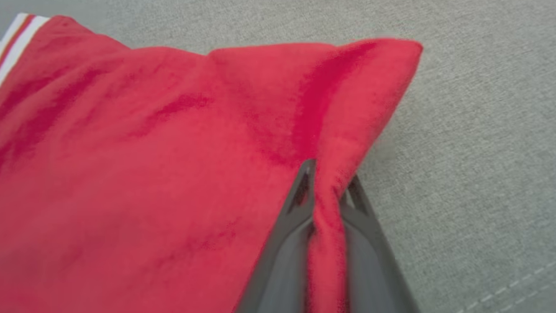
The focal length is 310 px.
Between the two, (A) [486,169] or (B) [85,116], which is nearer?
(A) [486,169]

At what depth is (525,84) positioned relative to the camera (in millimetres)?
131

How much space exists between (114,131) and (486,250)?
152 millimetres

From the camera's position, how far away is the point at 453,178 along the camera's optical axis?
11.5 cm

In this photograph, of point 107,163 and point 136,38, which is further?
point 136,38

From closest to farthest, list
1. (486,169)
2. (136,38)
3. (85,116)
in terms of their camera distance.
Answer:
1. (486,169)
2. (85,116)
3. (136,38)

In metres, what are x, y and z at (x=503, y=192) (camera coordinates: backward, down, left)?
(-0.108, 0.014, -0.086)

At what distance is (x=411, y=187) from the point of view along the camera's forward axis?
11.6 centimetres

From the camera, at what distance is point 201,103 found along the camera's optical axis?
0.437ft

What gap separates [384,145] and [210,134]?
0.239 feet

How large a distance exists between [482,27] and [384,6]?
0.059 meters

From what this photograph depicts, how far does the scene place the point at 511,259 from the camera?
0.098 m

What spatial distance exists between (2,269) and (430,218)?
155mm

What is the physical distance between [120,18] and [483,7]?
250mm

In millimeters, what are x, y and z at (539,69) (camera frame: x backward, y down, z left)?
(-133, -42, -128)

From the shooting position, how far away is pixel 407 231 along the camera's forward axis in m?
0.108

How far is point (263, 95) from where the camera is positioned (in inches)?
4.63

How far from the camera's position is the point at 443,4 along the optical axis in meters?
0.173

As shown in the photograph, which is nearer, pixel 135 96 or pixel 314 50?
pixel 314 50

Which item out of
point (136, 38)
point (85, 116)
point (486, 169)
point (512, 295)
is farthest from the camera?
point (136, 38)

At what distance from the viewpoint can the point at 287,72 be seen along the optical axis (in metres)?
0.115

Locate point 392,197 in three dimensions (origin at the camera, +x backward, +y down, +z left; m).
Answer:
(-0.115, 0.016, -0.044)

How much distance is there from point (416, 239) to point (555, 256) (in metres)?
0.047
